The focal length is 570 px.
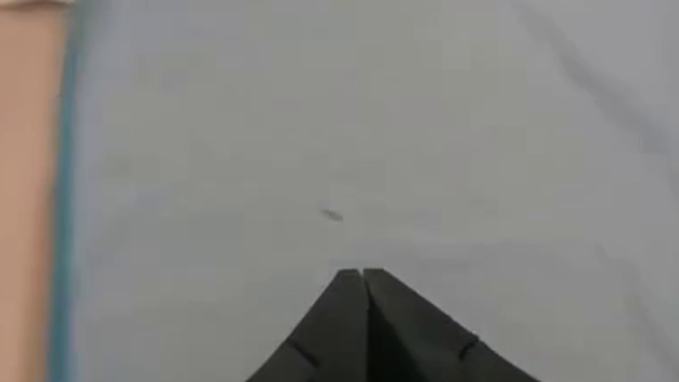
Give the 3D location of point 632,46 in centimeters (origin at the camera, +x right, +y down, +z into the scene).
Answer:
(11.0, -5.4, 22.2)

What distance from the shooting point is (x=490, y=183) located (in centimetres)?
18.9

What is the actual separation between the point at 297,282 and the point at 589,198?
0.318 feet

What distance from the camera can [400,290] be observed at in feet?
0.31

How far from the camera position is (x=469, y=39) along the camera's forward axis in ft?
0.72

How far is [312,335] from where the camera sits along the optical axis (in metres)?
0.08

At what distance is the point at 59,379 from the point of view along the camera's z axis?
0.15m

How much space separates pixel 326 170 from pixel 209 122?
0.04 meters

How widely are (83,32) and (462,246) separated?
0.525 ft

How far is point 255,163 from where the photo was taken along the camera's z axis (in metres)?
0.19

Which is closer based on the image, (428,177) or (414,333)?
(414,333)

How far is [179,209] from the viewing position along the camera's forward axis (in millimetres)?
178

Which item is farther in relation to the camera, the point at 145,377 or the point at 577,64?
the point at 577,64

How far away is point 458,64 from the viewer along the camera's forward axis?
0.700 feet

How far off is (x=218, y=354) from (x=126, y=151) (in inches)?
3.01

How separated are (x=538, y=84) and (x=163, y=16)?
14.3cm

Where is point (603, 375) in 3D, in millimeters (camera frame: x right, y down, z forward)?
(72, 50, 160)

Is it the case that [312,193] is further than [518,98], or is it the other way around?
[518,98]

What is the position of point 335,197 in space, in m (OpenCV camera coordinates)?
(-0.002, 0.002, 0.183)

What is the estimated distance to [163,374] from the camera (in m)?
0.15

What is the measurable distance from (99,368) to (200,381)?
0.093ft

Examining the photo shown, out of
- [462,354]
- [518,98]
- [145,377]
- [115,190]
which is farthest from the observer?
[518,98]

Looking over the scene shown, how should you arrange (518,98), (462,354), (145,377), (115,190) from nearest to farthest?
(462,354)
(145,377)
(115,190)
(518,98)
